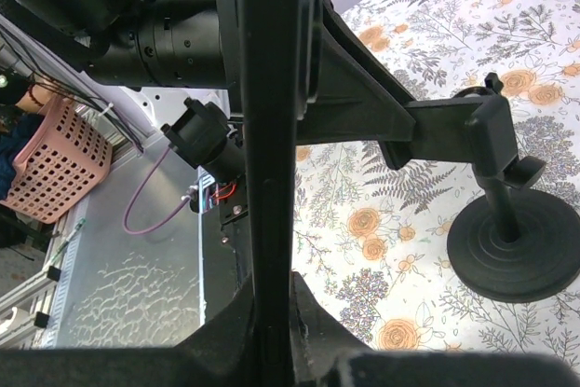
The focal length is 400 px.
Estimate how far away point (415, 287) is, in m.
0.41
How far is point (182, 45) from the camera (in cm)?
22.1
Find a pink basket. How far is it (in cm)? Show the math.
Position in the image: (61, 162)
Opposite edges: (32, 217), (86, 121)
Apparent size = √((86 - 32)² + (217 - 121)²) = 110 px
Real size ≈ 26.5 cm
Distance from the camera = focal length · real size / apparent size = 400 · 26.5 / 110 = 96.4 cm
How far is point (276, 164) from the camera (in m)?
0.07
